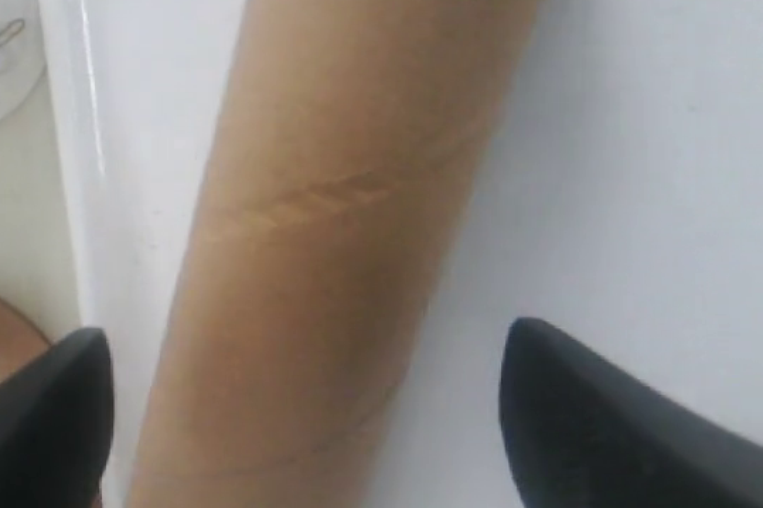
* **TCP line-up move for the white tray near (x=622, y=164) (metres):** right by 0.061 / up by 0.033
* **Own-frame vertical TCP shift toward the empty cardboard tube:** up
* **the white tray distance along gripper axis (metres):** 0.033
